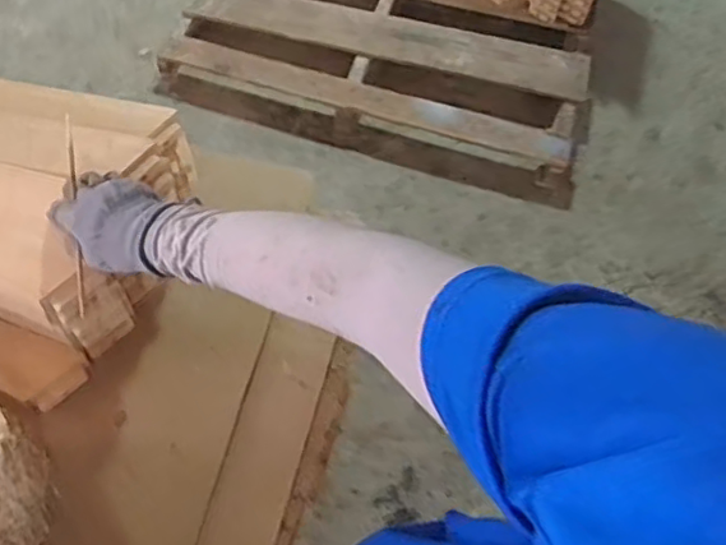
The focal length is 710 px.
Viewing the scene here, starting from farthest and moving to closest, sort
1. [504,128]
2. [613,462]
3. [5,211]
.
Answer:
[504,128] > [5,211] > [613,462]

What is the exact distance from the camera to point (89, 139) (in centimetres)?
67.2

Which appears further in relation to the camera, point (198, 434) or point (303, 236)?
point (198, 434)

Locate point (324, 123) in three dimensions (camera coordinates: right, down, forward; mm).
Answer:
(-95, -363, 1696)

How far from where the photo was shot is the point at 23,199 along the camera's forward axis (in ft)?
2.078

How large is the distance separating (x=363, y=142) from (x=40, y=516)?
1235mm

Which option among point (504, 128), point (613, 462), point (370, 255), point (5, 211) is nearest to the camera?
point (613, 462)

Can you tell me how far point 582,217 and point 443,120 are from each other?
0.346 m

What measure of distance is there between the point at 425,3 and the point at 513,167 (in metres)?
0.526

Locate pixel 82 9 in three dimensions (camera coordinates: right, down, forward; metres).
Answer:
(-0.764, -0.715, 1.755)

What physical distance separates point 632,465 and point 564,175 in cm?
145.0

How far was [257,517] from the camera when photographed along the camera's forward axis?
2.247ft

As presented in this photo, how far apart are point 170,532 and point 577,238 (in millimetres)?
1179

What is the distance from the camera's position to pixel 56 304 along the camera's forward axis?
0.610 metres

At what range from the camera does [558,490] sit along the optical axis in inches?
10.50

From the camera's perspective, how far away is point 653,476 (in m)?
0.248

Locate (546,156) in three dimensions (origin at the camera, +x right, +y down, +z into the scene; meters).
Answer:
(0.376, -0.260, 1.602)

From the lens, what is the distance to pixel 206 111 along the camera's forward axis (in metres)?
1.653

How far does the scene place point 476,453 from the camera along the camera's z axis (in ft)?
1.094

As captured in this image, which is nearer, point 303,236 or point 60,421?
point 303,236

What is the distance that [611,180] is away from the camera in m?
1.733

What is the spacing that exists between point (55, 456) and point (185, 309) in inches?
7.27

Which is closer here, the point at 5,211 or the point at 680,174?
the point at 5,211
